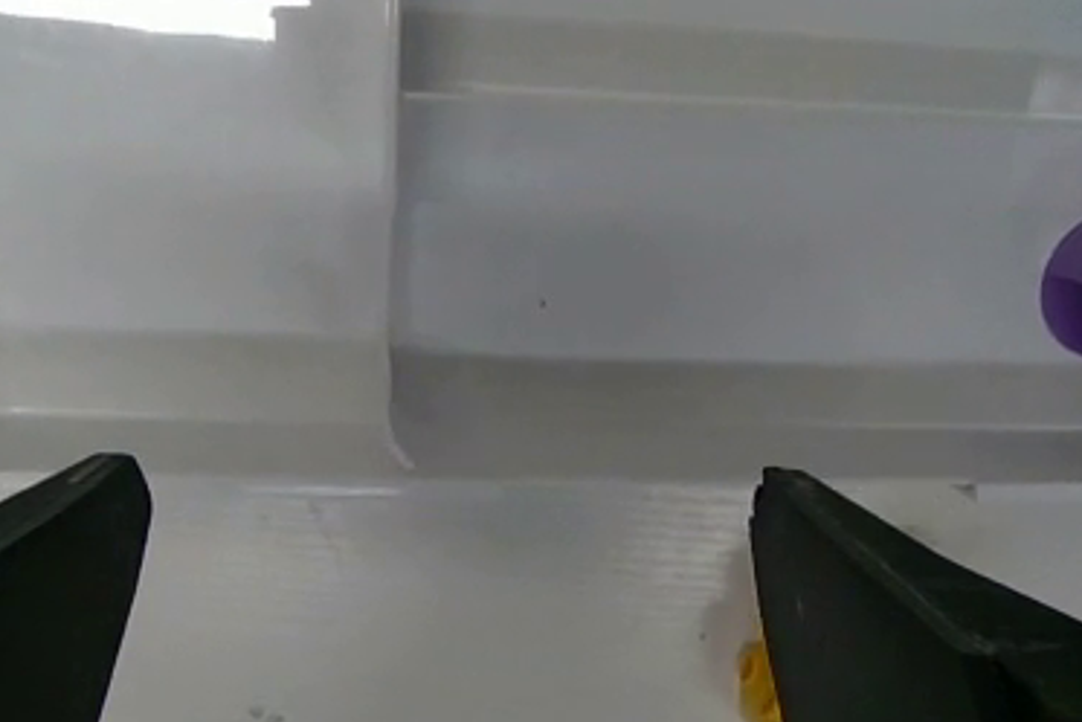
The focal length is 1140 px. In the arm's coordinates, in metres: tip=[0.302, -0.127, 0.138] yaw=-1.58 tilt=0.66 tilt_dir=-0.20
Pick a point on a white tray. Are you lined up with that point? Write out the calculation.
White tray: at (770, 76)
Going straight down, the gripper lands at: (384, 310)
Error right in the picture ≈ 0.090 m
Error up in the picture ≈ 0.054 m
Picture right, in the arm's axes = (cos(yaw), sin(yaw)) = (cos(-1.58), sin(-1.58)) = (-0.009, -1.000)
Picture up, in the arm's axes = (-sin(yaw), cos(yaw)) = (1.000, -0.009)
Move = error right × picture right + error up × picture up = 0.090 × (-0.009, -1.000) + 0.054 × (1.000, -0.009) = (0.053, -0.090) m
Goal = tip + move = (0.302, -0.127) + (0.053, -0.090) = (0.355, -0.217) m
Length of the move = √(0.053² + (-0.090)²) = 0.104 m
Lined up (within 0.02 m)? 0.104 ≥ 0.02, so no
